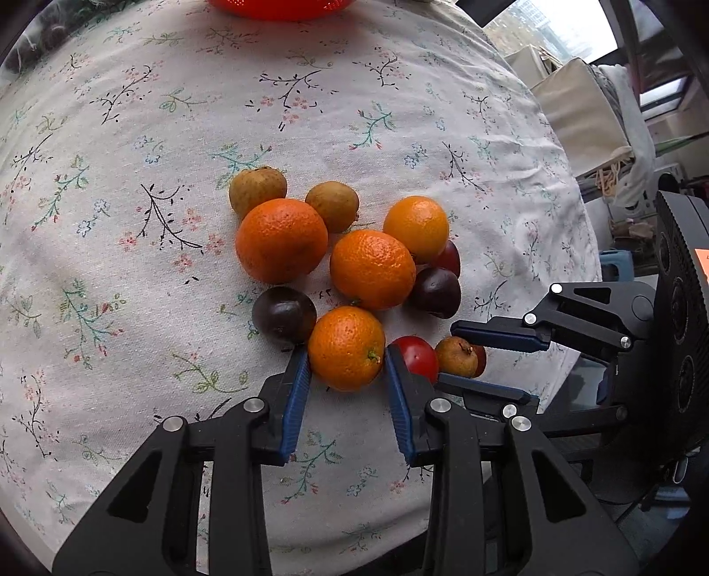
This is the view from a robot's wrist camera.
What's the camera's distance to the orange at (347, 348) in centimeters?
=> 10.7
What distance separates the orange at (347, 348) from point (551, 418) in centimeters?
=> 10.3
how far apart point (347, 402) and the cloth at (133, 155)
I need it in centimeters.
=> 18.3
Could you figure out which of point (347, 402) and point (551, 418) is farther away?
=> point (347, 402)
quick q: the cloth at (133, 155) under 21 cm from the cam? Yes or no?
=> Yes
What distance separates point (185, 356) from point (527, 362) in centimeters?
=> 26.2
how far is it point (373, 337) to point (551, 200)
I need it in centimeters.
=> 28.2
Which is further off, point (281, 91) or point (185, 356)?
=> point (281, 91)
